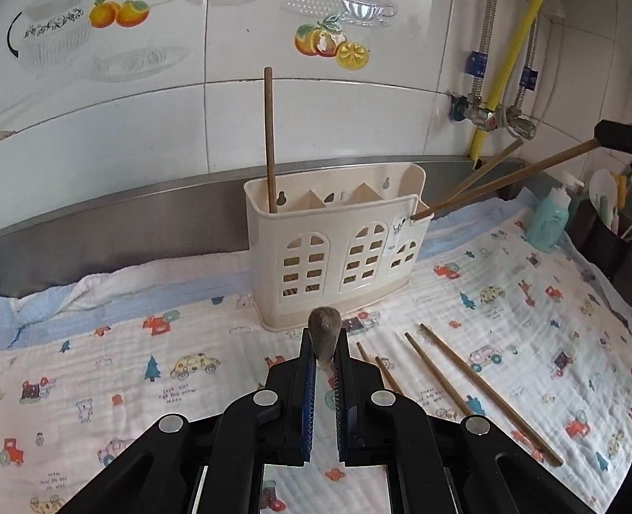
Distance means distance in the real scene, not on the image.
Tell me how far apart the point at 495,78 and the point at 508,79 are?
0.080ft

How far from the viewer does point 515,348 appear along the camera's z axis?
30.3 cm

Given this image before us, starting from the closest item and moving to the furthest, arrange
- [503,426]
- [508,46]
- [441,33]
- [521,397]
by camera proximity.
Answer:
[503,426], [521,397], [441,33], [508,46]

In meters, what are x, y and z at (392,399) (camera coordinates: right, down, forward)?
(0.020, 0.039, 0.075)

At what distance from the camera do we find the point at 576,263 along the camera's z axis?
0.444 m

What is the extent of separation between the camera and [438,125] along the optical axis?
0.436m

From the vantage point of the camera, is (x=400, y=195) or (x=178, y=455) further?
(x=400, y=195)

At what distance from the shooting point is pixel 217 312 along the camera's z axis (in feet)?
1.053

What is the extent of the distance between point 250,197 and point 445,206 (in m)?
0.195

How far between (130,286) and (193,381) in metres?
0.143

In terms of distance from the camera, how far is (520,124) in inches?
16.60

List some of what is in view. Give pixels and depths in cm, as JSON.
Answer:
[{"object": "cream perforated plastic utensil caddy", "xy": [337, 256], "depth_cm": 27.5}, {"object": "teal pump bottle", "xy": [549, 221], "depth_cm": 44.7}]

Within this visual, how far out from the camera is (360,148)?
0.407m

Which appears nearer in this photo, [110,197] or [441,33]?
[110,197]

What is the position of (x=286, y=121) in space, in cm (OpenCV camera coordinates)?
(-3.6, -16.1, 34.1)

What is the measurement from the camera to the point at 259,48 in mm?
272

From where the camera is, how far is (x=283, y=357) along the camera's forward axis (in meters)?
0.287
